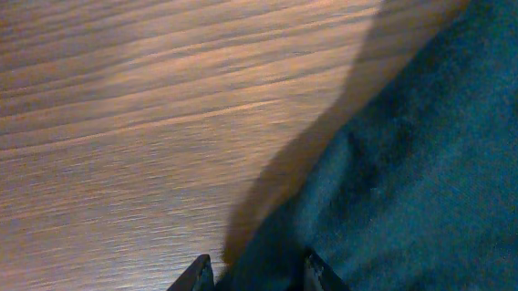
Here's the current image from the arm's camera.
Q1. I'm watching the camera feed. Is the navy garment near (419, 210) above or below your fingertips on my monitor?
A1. above

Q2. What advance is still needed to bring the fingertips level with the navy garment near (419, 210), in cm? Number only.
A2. 0.6

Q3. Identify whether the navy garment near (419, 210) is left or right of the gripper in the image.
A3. right

